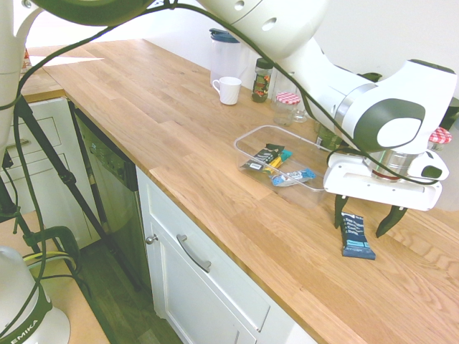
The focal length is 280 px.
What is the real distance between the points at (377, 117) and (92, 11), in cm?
34.5
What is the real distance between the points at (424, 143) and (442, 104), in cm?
6.5
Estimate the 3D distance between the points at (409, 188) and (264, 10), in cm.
42.5
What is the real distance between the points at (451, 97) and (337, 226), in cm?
31.1
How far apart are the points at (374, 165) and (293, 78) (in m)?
0.207
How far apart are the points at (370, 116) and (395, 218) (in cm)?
27.9
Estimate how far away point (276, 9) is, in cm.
24.9
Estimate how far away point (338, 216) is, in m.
0.584
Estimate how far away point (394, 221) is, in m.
0.554
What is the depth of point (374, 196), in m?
0.529
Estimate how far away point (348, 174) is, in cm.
52.3
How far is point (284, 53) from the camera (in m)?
0.295
